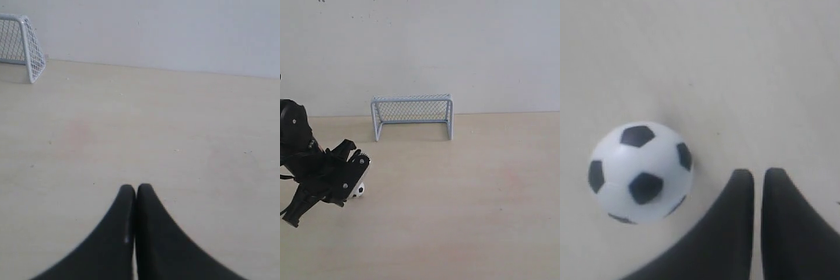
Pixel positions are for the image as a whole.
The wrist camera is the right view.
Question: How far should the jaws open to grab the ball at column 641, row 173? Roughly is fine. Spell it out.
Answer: Thirty-two millimetres.

